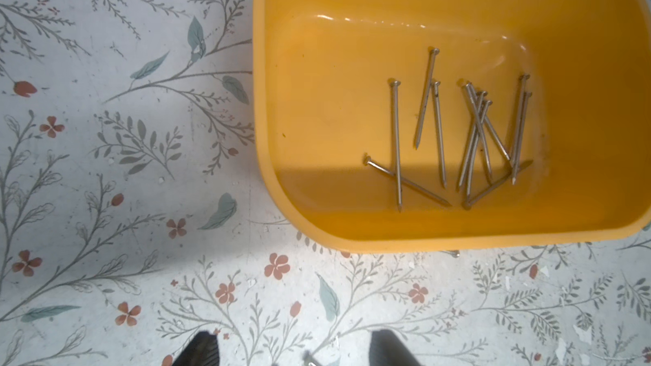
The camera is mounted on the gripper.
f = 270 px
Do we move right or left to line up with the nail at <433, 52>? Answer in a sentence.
With the gripper as reference, the nail at <433, 52> sits to the right.

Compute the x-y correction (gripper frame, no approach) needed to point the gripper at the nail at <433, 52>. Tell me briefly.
Move 10.9 cm right and 8.1 cm up.

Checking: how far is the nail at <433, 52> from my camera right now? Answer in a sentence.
Measured from the camera, the nail at <433, 52> is 20.8 cm away.

